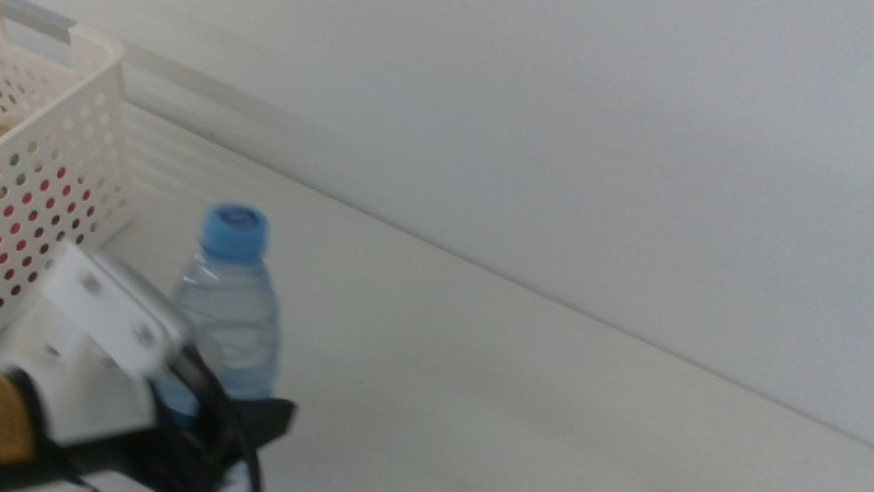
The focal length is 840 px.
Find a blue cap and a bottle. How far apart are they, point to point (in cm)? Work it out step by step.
Blue cap: at (234, 225), depth ≈ 37.8 cm
Bottle: at (225, 297), depth ≈ 40.5 cm
Difference across the image ≈ 3.2 cm
Depth difference = 40.5 - 37.8 = 2.7 cm
Distance = sqrt(difference across the image^2 + depth difference^2) = sqrt(3.2^2 + 2.7^2) = 4.2 cm
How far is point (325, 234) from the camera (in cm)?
65.6
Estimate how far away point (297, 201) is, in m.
0.679
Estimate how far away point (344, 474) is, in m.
0.529
